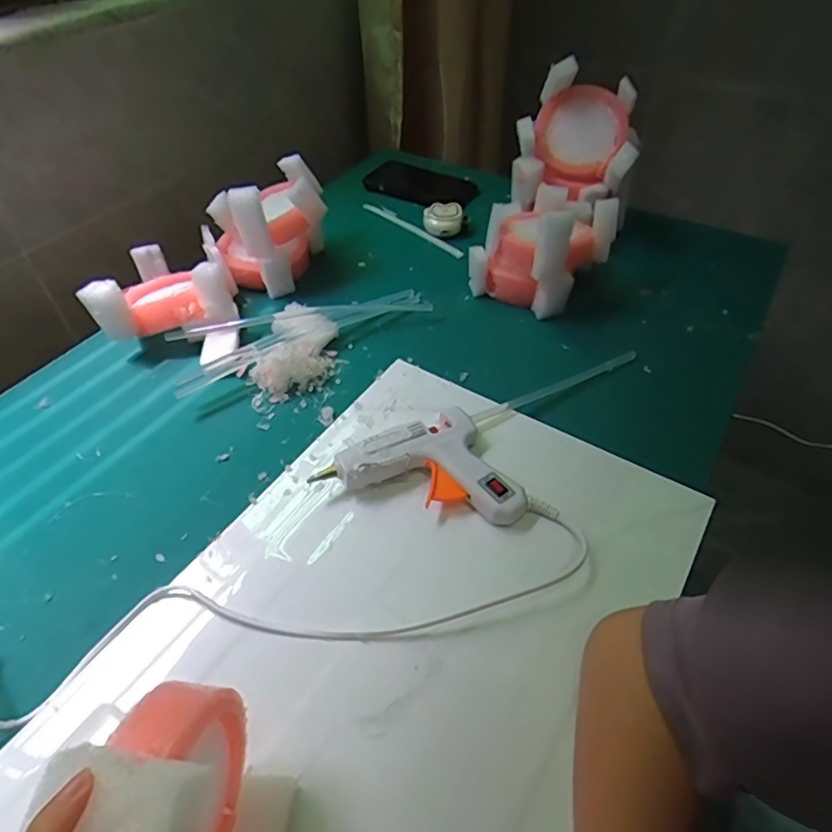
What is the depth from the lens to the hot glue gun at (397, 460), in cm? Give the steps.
Edges: (334, 455), (527, 502)
Physical span across the view ≈ 15.9 cm
Span in pixels = √((527 - 334)² + (502 - 455)²) = 199 px
Focal length ≈ 560 px
Depth = focal length × physical span / span in pixels = 560 × 15.9 / 199 = 44.7 cm
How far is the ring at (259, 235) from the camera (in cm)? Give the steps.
Edges: (222, 260), (325, 203)
Physical span across the view ≈ 13.1 cm
Span in pixels = √((325 - 222)² + (260 - 203)²) = 118 px
Depth = focal length × physical span / span in pixels = 560 × 13.1 / 118 = 62.2 cm
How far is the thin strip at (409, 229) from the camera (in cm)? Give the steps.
Edges: (365, 203), (463, 257)
Physical span across the view ≈ 14.5 cm
Span in pixels = √((463 - 365)² + (257 - 203)²) = 112 px
Depth = focal length × physical span / span in pixels = 560 × 14.5 / 112 = 72.5 cm
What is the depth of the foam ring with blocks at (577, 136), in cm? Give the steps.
Edges: (574, 55), (574, 200)
Physical span across the view ≈ 16.2 cm
Span in pixels = 200 - 55 = 145 px
Depth = focal length × physical span / span in pixels = 560 × 16.2 / 145 = 62.6 cm
